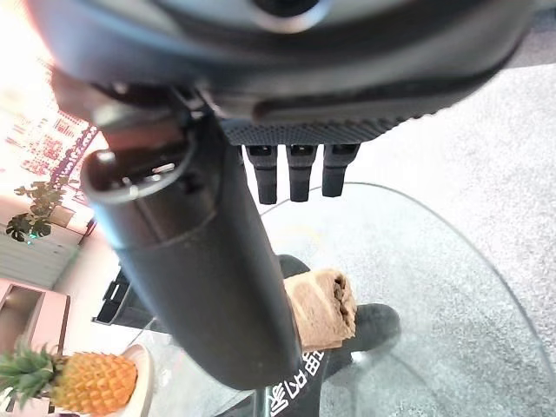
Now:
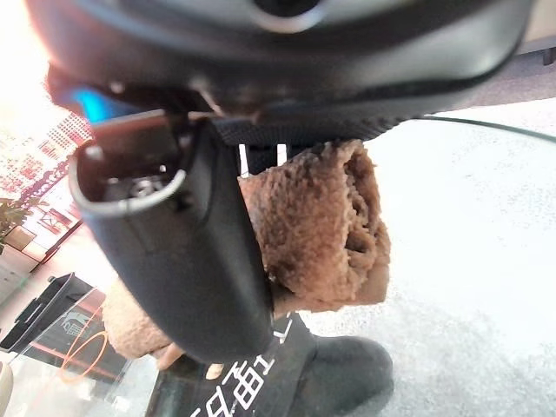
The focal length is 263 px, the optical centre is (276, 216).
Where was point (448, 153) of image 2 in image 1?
[455, 126]
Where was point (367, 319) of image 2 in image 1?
[381, 283]
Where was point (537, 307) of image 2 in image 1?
[512, 275]
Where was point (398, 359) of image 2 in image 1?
[404, 313]
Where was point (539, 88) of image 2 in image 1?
[547, 52]
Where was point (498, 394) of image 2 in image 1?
[476, 337]
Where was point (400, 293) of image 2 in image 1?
[407, 262]
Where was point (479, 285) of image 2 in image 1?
[470, 256]
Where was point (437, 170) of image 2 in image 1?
[444, 145]
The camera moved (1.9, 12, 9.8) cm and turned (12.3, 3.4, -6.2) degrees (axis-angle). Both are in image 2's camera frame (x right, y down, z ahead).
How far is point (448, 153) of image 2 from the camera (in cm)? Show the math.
In image 1: (455, 126)
Lens distortion: small
Without the rotation = (455, 126) rotated by (-12.3, -3.4, 6.2) degrees = (432, 205)
Parallax in y = 205 - 153 = 52 px
Pixels from centre = 205 - 216 = -11 px
Depth = (focal length * move down - pixels from centre * move ahead) / parallax = (263 * 12 - (-11) * 9.8) / 52 = (3156 - (-107.8)) / 52 = 3263.8 / 52 = 62.8 cm
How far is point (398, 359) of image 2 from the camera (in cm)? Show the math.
In image 1: (404, 313)
Lens distortion: small
Without the rotation = (404, 313) rotated by (-12.3, -3.4, 6.2) degrees = (384, 394)
Parallax in y = 394 - 359 = 35 px
Pixels from centre = 394 - 216 = 178 px
Depth = (focal length * move down - pixels from centre * move ahead) / parallax = (263 * 12 - 178 * 9.8) / 35 = (3156 - 1744.4) / 35 = 1411.6 / 35 = 40.3 cm
